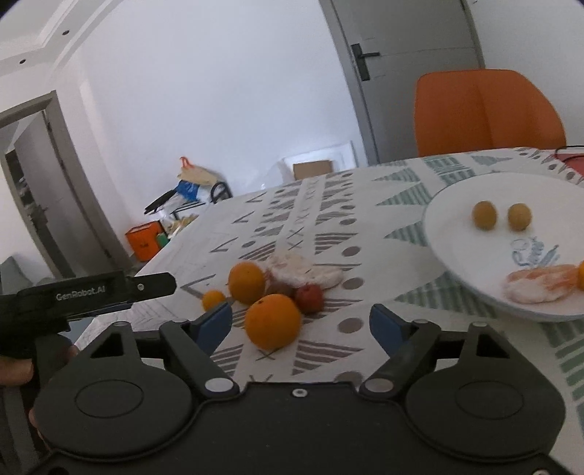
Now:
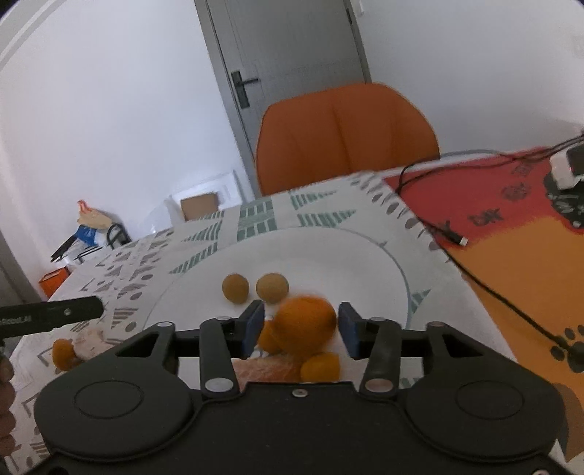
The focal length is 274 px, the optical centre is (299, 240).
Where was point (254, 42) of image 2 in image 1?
[372, 17]
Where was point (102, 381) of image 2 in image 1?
on the gripper
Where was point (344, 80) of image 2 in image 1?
[460, 65]
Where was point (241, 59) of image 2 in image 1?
[361, 32]
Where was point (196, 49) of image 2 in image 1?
[313, 18]
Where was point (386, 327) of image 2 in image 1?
on the gripper
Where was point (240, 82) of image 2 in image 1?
[360, 54]
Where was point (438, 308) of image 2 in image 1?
out of view
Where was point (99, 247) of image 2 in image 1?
[201, 203]
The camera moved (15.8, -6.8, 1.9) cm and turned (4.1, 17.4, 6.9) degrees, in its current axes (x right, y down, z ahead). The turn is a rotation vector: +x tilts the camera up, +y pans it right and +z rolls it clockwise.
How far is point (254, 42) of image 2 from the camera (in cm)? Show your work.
In image 1: (372, 17)
Lens distortion: too large to triangulate
Depth by eye ≈ 124.0 cm
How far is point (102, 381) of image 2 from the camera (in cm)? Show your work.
In image 1: it moves with the camera, so can't triangulate
Depth by eye ≈ 4.7 cm
